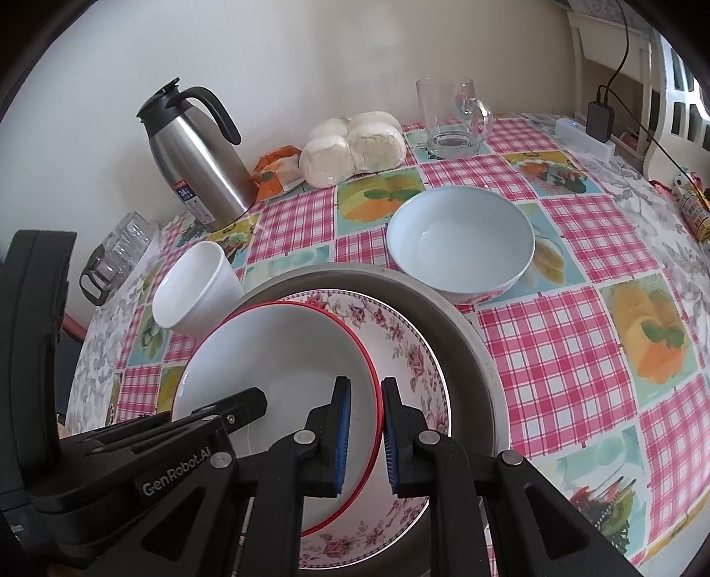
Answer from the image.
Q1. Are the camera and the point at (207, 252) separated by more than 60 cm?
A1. no

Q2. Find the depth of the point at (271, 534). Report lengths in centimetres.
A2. 4.1 cm

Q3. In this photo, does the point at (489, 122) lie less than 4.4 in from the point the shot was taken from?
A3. no

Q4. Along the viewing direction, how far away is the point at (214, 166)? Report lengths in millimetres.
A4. 339 mm

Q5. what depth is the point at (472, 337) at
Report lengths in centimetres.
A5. 13.5 cm

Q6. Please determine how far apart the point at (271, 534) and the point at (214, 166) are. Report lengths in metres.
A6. 0.457 m

